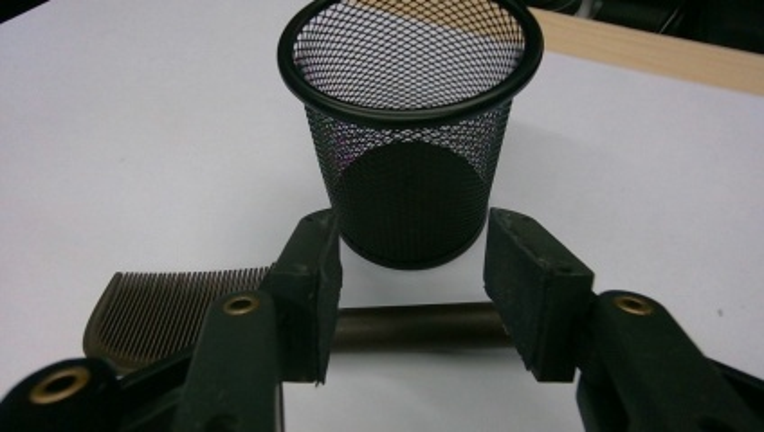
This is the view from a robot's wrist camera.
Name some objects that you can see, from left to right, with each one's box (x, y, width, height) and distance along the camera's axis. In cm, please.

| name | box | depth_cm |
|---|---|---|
| dark brown comb | [83, 266, 187, 107] | 17.9 |
| black mesh pen holder | [277, 0, 265, 270] | 18.8 |

